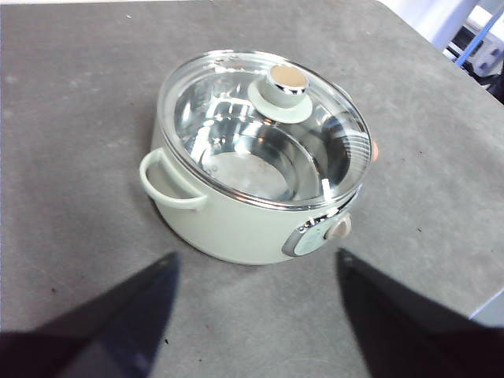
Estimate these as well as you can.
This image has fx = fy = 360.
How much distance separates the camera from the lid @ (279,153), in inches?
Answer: approx. 20.2 inches
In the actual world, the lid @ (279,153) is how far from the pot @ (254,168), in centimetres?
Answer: approx. 4.2 centimetres
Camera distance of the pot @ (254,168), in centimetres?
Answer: approx. 51.0 centimetres
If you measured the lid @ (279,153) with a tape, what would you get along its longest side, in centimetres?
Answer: approx. 23.2 centimetres
